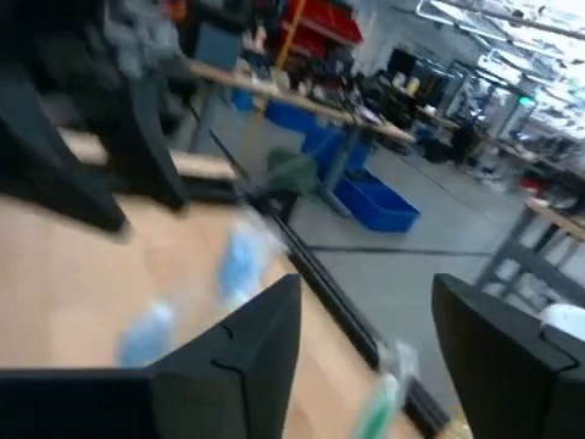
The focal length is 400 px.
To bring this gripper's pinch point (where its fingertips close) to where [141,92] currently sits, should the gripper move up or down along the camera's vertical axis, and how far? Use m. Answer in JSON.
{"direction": "up", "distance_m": 0.087}

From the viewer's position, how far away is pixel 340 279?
90.03 inches

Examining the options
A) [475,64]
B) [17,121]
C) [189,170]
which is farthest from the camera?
[475,64]

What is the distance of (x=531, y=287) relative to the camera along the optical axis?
2.570 meters

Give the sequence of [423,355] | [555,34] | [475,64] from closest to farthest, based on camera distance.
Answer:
[423,355], [555,34], [475,64]

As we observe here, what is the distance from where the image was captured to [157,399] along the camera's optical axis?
3.7cm

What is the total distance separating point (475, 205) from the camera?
4.817 meters

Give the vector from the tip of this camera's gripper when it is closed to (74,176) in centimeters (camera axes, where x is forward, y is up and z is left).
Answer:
(6.6, 3.7, 11.1)

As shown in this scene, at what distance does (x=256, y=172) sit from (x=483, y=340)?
303.4 cm

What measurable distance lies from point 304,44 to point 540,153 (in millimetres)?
3145

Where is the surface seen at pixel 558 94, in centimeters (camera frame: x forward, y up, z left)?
(439.8, 149.3, -317.6)

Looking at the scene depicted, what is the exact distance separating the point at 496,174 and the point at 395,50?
6.887 feet

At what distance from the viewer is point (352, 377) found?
0.425m

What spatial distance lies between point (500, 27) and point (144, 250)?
560.5cm

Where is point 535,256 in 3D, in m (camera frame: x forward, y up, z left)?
(2.320, -0.232, -1.519)

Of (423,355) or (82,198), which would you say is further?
(423,355)

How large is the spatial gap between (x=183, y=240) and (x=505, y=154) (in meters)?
5.318

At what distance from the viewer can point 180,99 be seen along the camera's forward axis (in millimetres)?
268

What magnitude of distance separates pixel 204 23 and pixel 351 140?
1.450 m

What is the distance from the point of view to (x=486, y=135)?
497.7 centimetres

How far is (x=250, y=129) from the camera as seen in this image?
3.959 m

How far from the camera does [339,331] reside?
0.486 meters

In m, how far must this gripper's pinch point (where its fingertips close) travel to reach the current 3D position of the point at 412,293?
2.516

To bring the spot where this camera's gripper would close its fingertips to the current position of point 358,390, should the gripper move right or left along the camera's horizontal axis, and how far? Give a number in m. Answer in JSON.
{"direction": "right", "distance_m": 0.050}

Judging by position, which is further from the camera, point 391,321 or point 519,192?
point 519,192

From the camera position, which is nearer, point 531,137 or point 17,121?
point 17,121

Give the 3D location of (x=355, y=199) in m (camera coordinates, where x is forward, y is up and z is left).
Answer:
(3.201, 0.164, -0.520)
